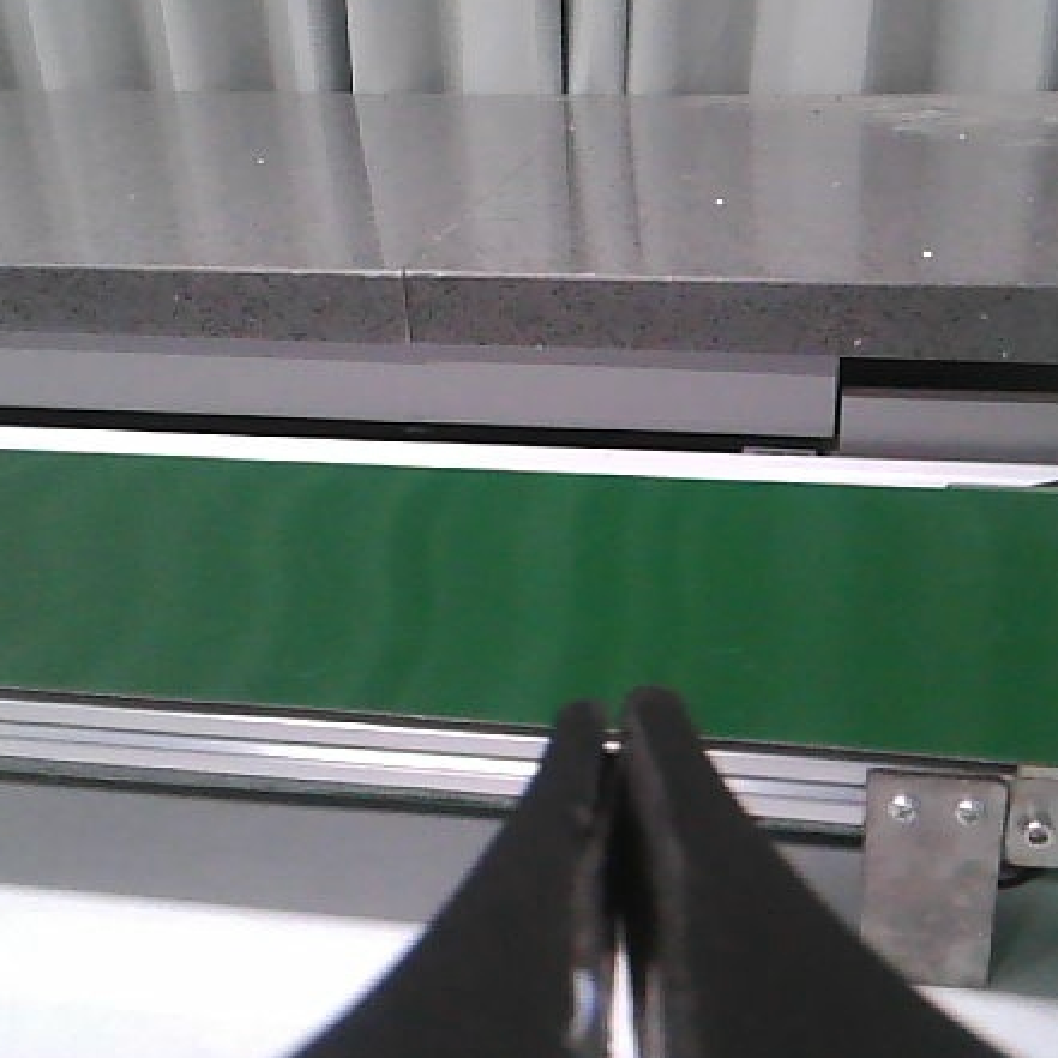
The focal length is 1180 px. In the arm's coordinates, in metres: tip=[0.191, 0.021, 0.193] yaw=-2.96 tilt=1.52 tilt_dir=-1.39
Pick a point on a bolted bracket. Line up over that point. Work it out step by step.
Bolted bracket: at (932, 821)
Going straight down, the gripper lands: below the image
Gap right in the image: about 0.076 m
Gap up in the image: about 0.144 m
Image right, in the arm's axes = (cos(yaw), sin(yaw)) = (cos(-2.96), sin(-2.96)) = (-0.984, -0.181)
Image up, in the arm's axes = (-sin(yaw), cos(yaw)) = (0.181, -0.984)
Move = gap right * image right + gap up * image up = 0.076 * (-0.984, -0.181) + 0.144 * (0.181, -0.984) = (-0.049, -0.155) m
Target = tip + move = (0.191, 0.021) + (-0.049, -0.155) = (0.142, -0.134) m
Length of the move = sqrt((-0.049)^2 + (-0.155)^2) = 0.163 m
Lined up to begin with (within 0.02 m)? 0.163 >= 0.02, so no
